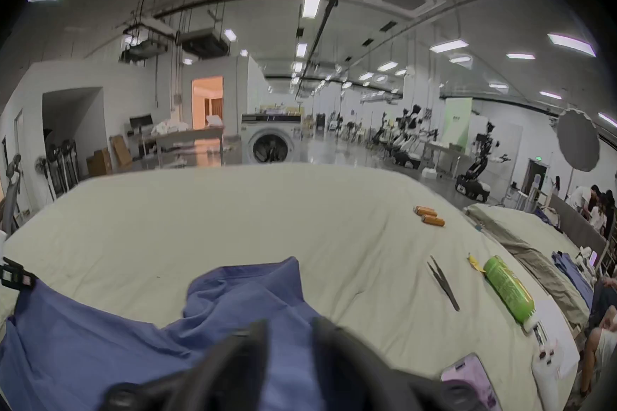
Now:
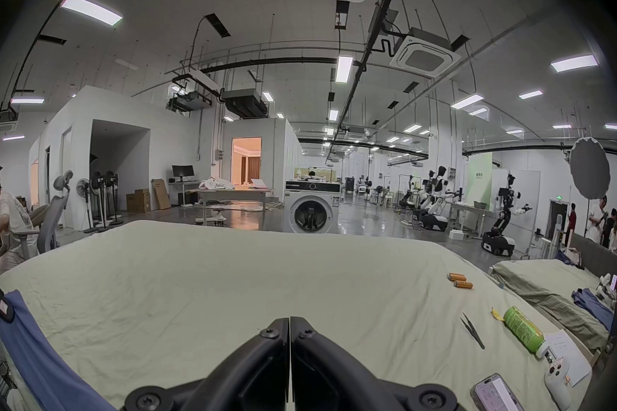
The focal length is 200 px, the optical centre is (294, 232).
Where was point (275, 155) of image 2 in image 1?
[238, 94]
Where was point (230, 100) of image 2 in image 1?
[187, 42]
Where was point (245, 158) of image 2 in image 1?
[208, 101]
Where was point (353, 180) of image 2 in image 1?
[324, 116]
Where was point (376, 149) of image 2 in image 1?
[348, 85]
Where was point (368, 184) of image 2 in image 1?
[339, 120]
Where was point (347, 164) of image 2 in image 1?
[318, 101]
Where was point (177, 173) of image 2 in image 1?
[136, 125]
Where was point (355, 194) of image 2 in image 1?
[326, 131]
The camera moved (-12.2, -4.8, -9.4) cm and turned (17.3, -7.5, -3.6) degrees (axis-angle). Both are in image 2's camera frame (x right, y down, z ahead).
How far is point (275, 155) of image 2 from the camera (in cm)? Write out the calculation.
Match in image 1: (238, 94)
Lens distortion: too large to triangulate
Depth by eye ≈ 669.3 cm
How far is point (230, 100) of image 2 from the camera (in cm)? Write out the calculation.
Match in image 1: (187, 42)
Lens distortion: too large to triangulate
Depth by eye ≈ 505.0 cm
